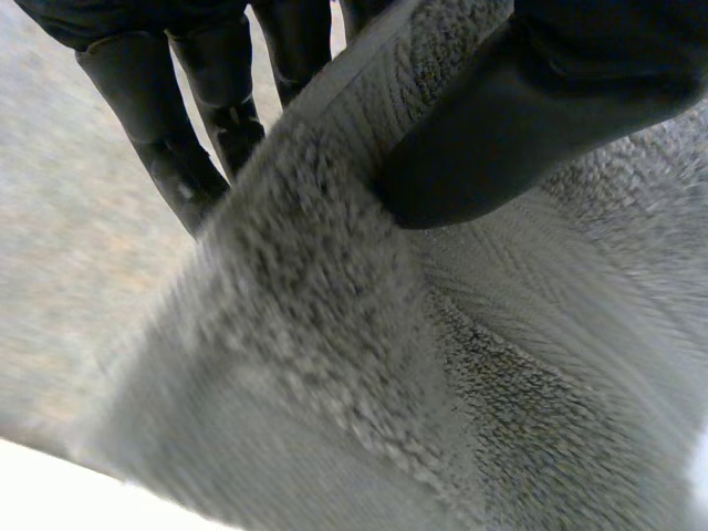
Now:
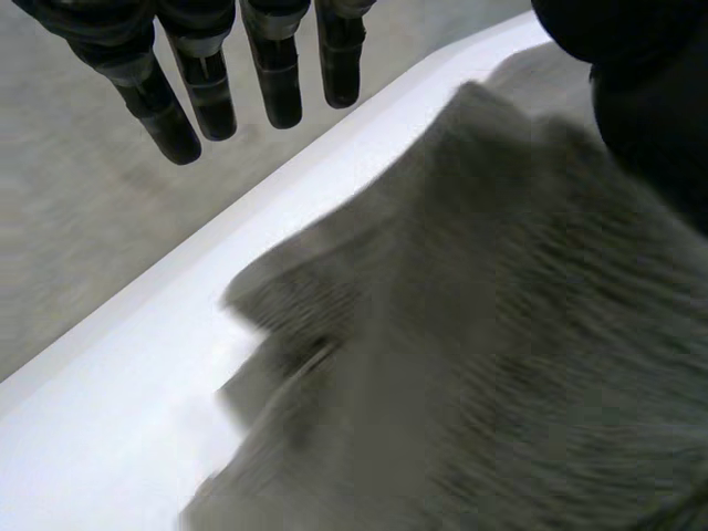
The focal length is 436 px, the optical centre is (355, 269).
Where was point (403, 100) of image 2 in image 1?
out of view
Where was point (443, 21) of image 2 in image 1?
out of view
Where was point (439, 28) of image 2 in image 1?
out of view
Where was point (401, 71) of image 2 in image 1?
out of view
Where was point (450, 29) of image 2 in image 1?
out of view
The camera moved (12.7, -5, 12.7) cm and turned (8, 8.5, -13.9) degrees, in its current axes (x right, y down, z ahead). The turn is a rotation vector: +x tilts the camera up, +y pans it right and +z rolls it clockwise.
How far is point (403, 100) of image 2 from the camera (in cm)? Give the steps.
In image 1: out of view, so can't triangulate
Estimated depth ≈ 69.9 cm
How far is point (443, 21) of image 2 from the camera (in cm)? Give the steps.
In image 1: out of view, so can't triangulate
Estimated depth ≈ 90.0 cm
